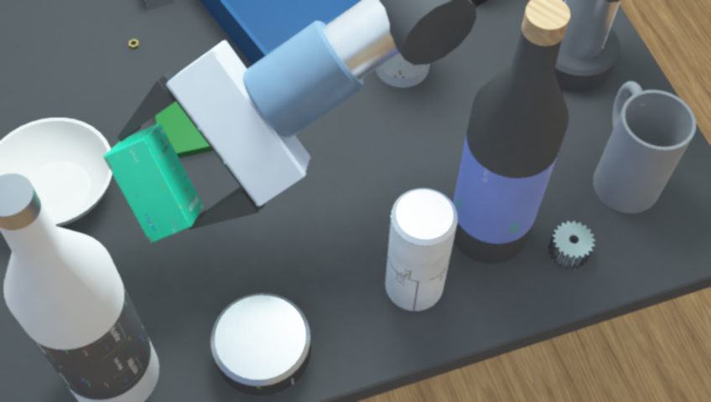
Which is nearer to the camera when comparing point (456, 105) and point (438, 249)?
point (438, 249)

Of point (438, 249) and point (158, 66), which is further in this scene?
point (158, 66)

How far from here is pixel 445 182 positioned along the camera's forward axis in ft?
2.995

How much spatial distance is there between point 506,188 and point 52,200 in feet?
1.435

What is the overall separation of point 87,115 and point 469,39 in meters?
0.411

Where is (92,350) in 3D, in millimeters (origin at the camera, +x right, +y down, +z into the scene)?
(-191, 109, 673)

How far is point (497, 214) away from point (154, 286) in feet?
1.046

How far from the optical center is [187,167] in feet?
3.013

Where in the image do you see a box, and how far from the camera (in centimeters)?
(154, 182), 75.0 centimeters

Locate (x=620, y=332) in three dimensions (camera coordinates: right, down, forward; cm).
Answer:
(48.9, 24.3, 170.7)

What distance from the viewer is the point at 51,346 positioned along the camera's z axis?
0.658 m

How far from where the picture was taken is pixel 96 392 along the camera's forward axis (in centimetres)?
73.9

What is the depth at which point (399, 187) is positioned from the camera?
2.984ft

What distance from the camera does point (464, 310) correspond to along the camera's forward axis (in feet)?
2.765

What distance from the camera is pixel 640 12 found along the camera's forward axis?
2110 mm

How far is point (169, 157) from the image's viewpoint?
778 mm

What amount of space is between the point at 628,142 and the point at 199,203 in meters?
0.381

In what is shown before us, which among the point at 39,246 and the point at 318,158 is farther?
the point at 318,158

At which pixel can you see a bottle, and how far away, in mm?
[512,141], 703 mm
